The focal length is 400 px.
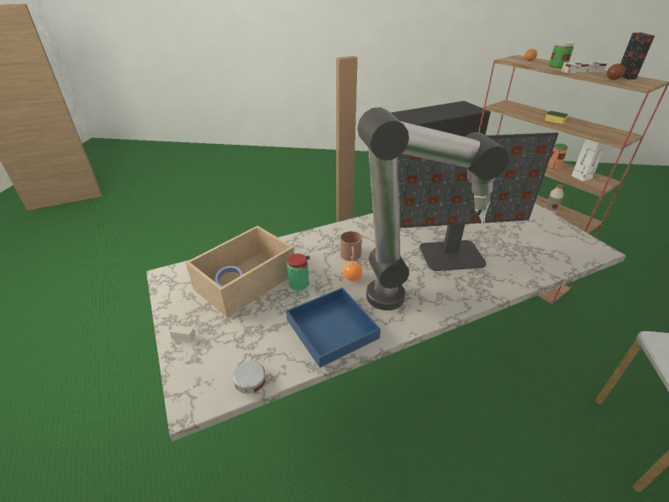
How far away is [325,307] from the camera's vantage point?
1311 mm

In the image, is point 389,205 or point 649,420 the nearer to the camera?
point 389,205

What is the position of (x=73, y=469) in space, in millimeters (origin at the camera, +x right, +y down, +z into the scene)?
(-1064, 891, 1622)

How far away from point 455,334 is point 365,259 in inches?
38.11

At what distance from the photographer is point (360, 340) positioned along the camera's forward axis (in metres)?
1.157

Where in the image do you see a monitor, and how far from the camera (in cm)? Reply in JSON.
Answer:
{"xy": [454, 197], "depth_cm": 137.6}

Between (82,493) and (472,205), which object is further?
(82,493)

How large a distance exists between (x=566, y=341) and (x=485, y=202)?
1.416 m

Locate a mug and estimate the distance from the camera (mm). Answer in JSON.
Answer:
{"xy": [349, 248], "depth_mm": 1479}

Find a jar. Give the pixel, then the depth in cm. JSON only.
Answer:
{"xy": [298, 272], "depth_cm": 132.4}

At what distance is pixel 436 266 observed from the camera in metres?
1.471

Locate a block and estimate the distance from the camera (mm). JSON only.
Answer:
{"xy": [182, 333], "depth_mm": 1182}

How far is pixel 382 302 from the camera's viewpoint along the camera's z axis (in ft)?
4.215

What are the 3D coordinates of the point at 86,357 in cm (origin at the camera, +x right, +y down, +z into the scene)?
(-129.0, 55.5, 207.2)

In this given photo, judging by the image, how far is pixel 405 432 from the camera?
1.744 meters

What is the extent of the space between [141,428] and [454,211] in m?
1.617

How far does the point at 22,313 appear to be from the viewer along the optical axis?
2328 millimetres

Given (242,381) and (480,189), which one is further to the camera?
(480,189)

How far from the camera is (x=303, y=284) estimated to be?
4.473ft

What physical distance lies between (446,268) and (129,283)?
2.036 m

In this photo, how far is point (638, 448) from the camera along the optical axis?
168.6cm
